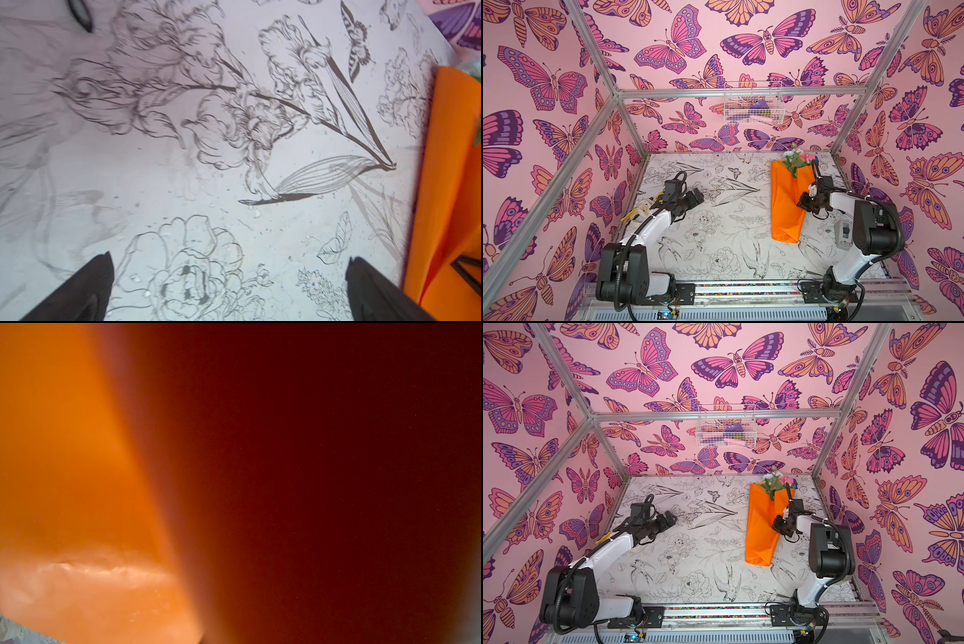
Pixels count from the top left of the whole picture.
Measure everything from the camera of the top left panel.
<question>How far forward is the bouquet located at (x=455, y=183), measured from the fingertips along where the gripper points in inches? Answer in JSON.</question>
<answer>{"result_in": 8.5}</answer>
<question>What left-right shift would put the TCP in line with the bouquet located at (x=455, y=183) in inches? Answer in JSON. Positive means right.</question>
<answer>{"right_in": 13.3}</answer>
